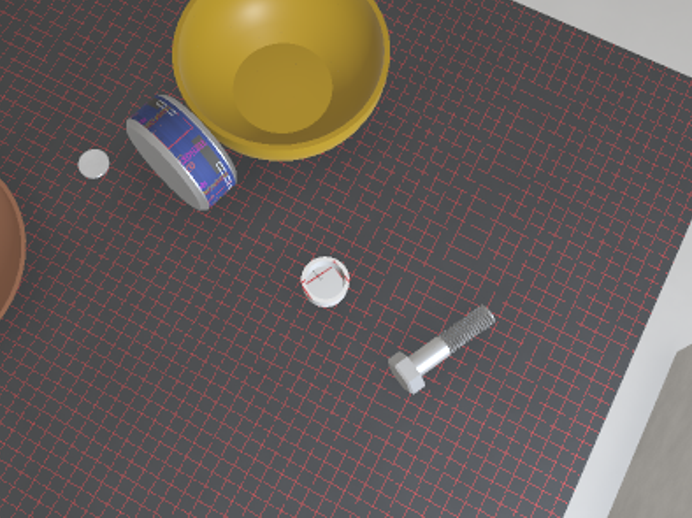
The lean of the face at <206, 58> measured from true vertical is 41°.
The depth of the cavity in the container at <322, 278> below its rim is 1 cm.
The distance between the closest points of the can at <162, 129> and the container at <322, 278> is 8 cm.
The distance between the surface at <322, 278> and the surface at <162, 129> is 16 cm.
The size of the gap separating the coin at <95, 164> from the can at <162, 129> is 3 cm.
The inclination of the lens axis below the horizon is 74°.
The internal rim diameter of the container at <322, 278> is 3 cm.
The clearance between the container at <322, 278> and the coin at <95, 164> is 17 cm.
